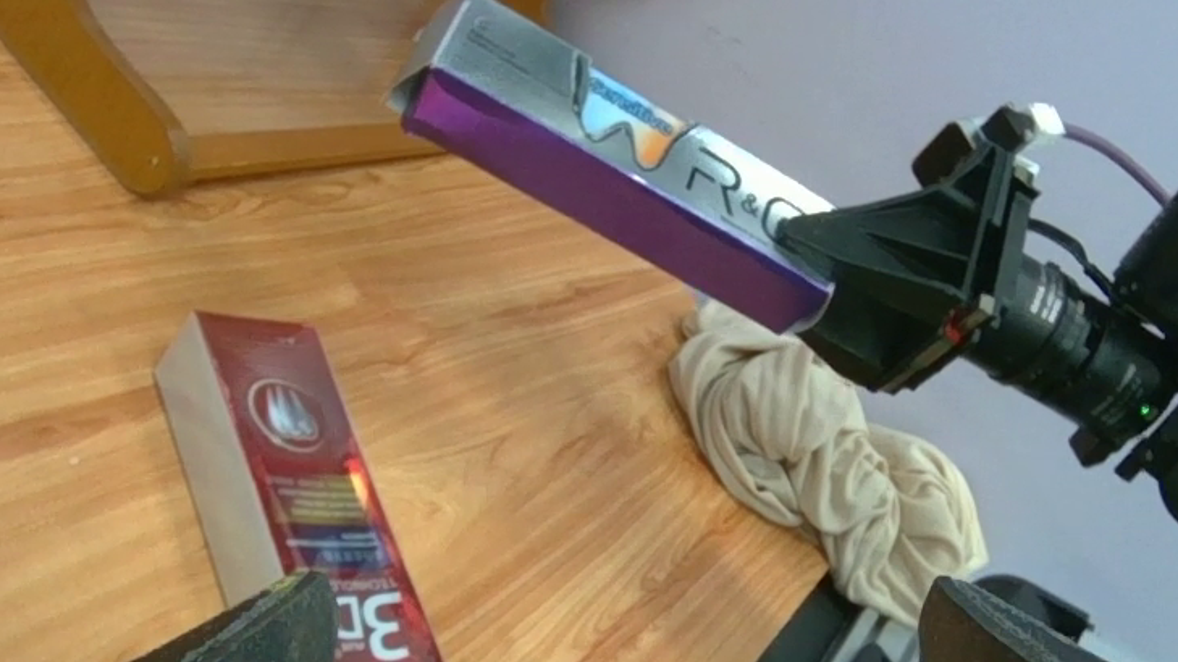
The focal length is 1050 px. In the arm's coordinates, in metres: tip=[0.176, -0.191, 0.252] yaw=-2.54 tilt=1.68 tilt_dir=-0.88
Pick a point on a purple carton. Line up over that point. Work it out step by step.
Purple carton: pixel (506, 96)
Where the gripper would land: below the picture
Error right in the picture ~ -0.008 m
Error up in the picture ~ 0.297 m
Picture right, in the arm's axes = (cos(yaw), sin(yaw)) = (cos(-2.54), sin(-2.54)) = (-0.824, -0.566)
Picture up, in the arm's axes = (-sin(yaw), cos(yaw)) = (0.566, -0.824)
Move = error right * picture right + error up * picture up = -0.008 * (-0.824, -0.566) + 0.297 * (0.566, -0.824) = (0.175, -0.240) m
Goal = tip + move = (0.176, -0.191) + (0.175, -0.240) = (0.351, -0.431) m
Length of the move = sqrt(0.175**2 + (-0.240)**2) = 0.297 m
Lined up before moving (within 0.02 m)? 0.297 >= 0.02, so no
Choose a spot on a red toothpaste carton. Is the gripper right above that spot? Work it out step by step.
Red toothpaste carton: pixel (248, 386)
Where the gripper would land: below the picture
Error right in the picture ~ -0.032 m
Error up in the picture ~ 0.228 m
Picture right, in the arm's axes = (cos(yaw), sin(yaw)) = (cos(-2.54), sin(-2.54)) = (-0.824, -0.566)
Picture up, in the arm's axes = (-sin(yaw), cos(yaw)) = (0.566, -0.824)
Move = error right * picture right + error up * picture up = -0.032 * (-0.824, -0.566) + 0.228 * (0.566, -0.824) = (0.155, -0.170) m
Goal = tip + move = (0.176, -0.191) + (0.155, -0.170) = (0.331, -0.361) m
Length of the move = sqrt(0.155**2 + (-0.170)**2) = 0.230 m
Lined up (within 0.02 m)? 0.230 >= 0.02, so no
